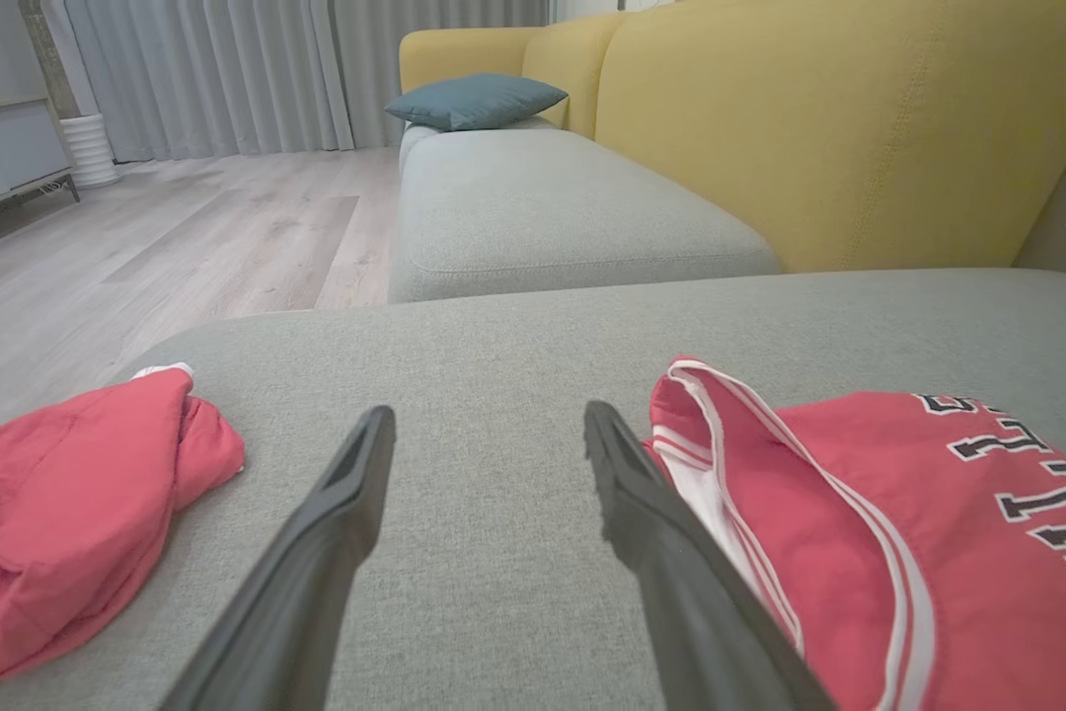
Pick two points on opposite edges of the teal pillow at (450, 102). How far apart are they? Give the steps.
Real span ≈ 65.7 cm
Edge pixels: (386, 107), (567, 95)
Span in the image = √((567 - 386)² + (107 - 95)²) = 181 px
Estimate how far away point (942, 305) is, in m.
0.415
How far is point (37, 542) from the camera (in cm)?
19.5
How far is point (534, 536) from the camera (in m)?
0.233
